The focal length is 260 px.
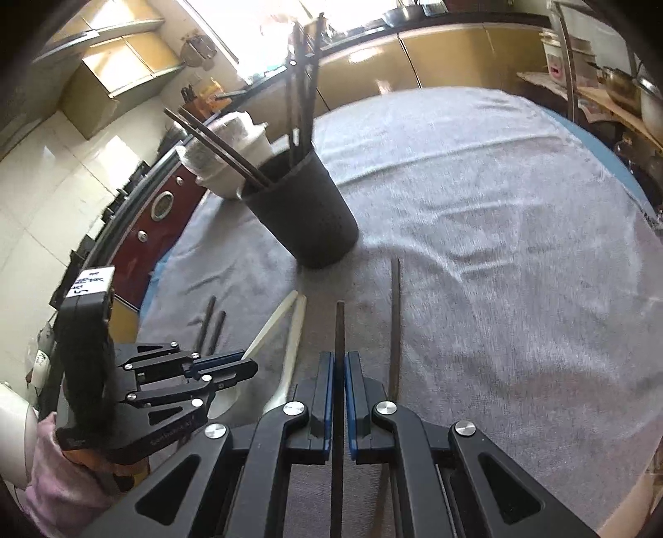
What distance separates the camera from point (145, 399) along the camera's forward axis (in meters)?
0.123

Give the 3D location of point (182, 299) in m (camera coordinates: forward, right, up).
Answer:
(0.371, -0.257, -0.012)

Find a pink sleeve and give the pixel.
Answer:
[62, 488]

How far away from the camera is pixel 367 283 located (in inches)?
8.63

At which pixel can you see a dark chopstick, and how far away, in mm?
(340, 327), 136 mm

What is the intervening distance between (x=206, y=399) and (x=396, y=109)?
545 millimetres

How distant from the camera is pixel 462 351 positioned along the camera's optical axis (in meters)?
0.154

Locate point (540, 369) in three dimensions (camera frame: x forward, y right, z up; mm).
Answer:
(120, 133, -51)

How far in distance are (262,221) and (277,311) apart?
8.9cm

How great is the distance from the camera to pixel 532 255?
0.518 ft

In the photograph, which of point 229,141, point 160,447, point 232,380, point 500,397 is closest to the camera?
point 160,447

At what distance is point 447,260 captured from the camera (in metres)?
0.194

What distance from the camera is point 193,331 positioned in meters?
0.309

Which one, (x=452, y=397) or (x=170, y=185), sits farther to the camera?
(x=170, y=185)

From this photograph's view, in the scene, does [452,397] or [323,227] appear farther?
[323,227]

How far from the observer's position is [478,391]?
13.6 cm

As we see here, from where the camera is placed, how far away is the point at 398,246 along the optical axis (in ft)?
0.739

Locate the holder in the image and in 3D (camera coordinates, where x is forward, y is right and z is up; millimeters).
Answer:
(307,215), at (203, -24, 63)

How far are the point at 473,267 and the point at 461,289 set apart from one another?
0.075ft

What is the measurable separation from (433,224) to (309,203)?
11.4 cm
